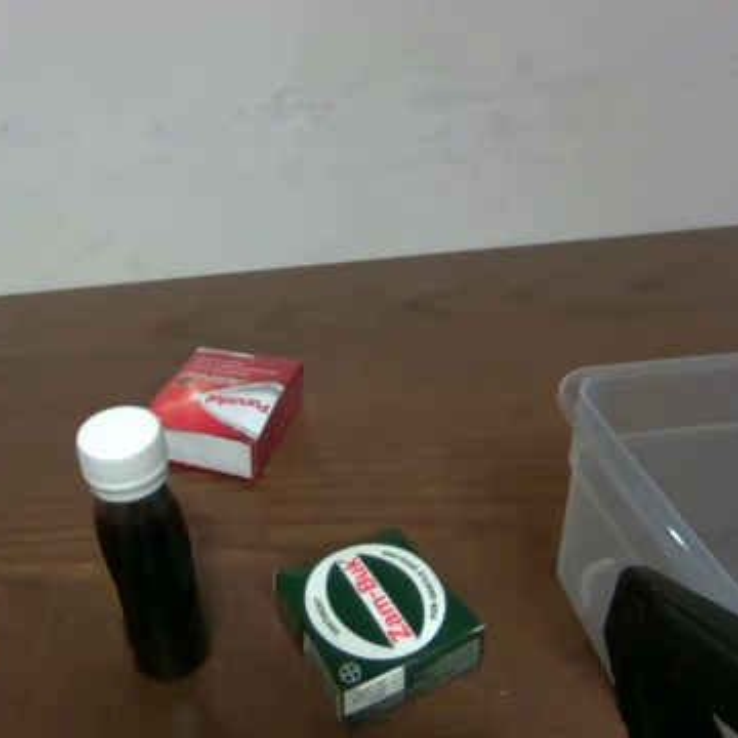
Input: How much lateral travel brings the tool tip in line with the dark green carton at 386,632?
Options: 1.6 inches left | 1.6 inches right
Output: 1.6 inches right
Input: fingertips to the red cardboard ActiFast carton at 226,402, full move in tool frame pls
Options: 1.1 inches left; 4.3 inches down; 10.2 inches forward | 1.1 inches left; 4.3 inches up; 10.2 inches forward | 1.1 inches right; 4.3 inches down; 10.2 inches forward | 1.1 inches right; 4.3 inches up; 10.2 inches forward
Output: 1.1 inches left; 4.3 inches down; 10.2 inches forward
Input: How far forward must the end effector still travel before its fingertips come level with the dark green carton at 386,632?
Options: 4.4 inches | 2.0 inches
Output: 4.4 inches
